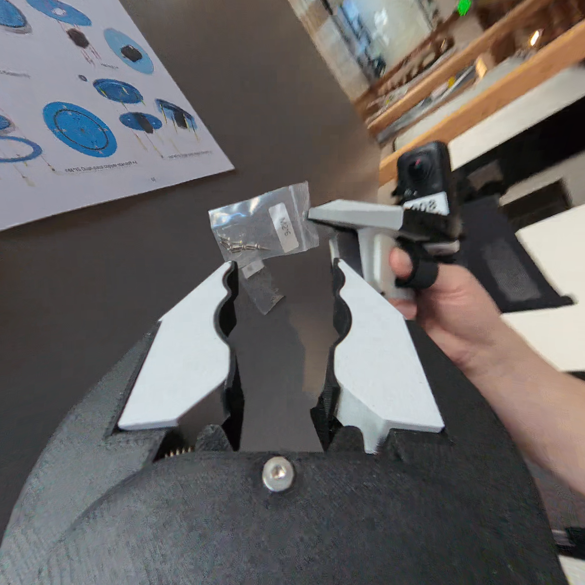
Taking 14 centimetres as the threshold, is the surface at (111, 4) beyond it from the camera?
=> Yes.
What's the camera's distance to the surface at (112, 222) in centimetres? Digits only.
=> 16.6
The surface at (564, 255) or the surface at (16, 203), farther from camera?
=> surface at (564, 255)
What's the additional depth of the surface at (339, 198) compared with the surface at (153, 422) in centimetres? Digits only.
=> 42.6
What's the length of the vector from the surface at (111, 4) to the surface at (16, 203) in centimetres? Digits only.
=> 23.9
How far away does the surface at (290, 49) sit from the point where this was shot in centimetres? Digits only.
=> 61.1
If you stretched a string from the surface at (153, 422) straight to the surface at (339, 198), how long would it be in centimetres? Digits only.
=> 48.6
